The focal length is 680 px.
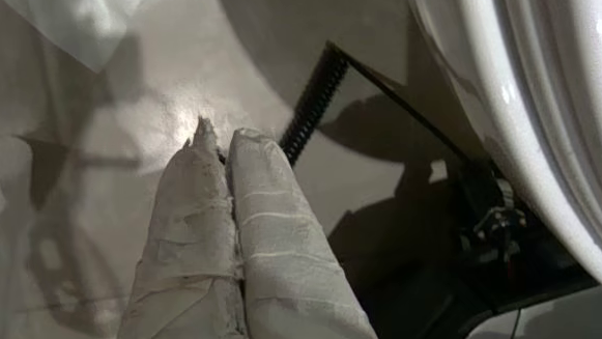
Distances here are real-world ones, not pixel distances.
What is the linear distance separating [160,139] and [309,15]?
0.19m

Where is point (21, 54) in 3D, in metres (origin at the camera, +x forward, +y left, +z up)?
(0.625, 0.273, 0.114)

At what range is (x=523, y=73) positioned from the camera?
25.7 cm

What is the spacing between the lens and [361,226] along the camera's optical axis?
2.431ft

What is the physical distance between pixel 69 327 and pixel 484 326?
440mm

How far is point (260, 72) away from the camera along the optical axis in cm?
66.2

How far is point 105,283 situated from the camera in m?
0.70

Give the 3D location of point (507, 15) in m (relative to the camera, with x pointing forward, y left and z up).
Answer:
(0.239, -0.065, 0.050)

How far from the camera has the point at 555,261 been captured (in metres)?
0.53

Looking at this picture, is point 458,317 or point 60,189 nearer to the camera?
point 458,317

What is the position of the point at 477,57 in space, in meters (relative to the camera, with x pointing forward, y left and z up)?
(0.265, -0.061, 0.040)

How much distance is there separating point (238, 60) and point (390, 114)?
167 millimetres

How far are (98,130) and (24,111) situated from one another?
7.8 centimetres

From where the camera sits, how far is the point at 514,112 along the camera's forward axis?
0.27m

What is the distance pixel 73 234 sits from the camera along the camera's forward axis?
692 millimetres

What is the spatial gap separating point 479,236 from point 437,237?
0.20 m

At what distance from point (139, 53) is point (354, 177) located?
25.6 centimetres

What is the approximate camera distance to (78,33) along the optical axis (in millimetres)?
632

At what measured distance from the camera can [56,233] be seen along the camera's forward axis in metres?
0.69
